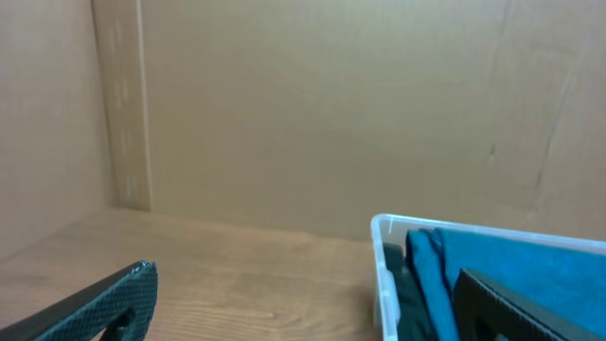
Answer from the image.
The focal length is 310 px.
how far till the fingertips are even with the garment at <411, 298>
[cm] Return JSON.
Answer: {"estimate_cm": 16.6}
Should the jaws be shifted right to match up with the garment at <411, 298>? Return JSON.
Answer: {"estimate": true}
